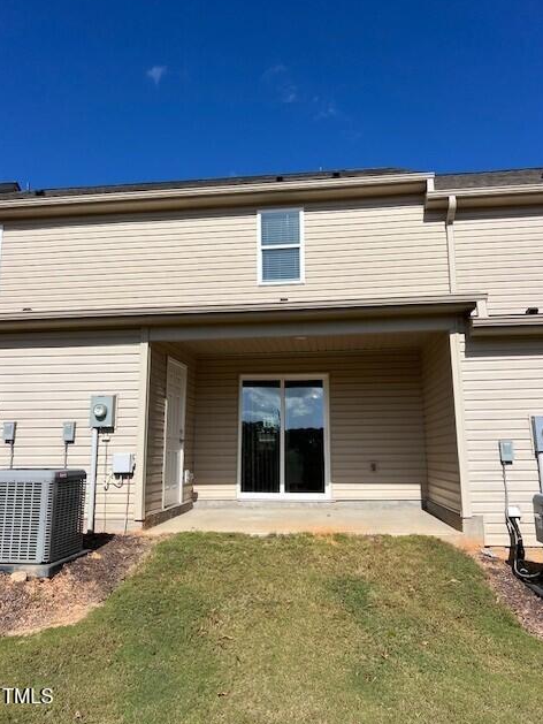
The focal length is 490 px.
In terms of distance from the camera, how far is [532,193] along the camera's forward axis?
8.11 meters

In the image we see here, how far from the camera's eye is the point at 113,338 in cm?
699

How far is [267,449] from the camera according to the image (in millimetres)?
8834

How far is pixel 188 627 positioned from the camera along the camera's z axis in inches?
151

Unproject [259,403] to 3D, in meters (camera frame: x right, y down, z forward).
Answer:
(-0.23, 0.77, 9.06)

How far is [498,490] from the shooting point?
19.8 ft

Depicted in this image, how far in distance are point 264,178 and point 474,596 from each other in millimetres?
8074

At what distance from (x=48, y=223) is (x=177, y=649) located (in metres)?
8.14

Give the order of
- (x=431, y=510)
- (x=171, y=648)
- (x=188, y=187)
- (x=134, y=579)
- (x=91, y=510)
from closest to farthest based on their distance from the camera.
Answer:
(x=171, y=648), (x=134, y=579), (x=91, y=510), (x=431, y=510), (x=188, y=187)

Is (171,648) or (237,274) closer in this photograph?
(171,648)

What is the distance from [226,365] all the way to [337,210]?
3.48 meters

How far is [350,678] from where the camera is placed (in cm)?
316

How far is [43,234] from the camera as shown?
9132 mm

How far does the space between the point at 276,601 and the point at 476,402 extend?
364cm

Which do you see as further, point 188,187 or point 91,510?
point 188,187

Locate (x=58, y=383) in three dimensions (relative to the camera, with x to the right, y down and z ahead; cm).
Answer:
(-308, 31, 702)

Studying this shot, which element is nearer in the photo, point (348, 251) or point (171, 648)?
point (171, 648)

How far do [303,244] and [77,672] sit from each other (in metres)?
7.06

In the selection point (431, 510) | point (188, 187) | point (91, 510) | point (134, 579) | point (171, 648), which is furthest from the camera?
point (188, 187)

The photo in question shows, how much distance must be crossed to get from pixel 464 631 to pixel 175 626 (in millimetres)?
2274

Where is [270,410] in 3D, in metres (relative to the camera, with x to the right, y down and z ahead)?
(-0.01, 0.89, 9.00)

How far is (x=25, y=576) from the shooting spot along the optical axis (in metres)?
4.55

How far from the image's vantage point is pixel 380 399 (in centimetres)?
867
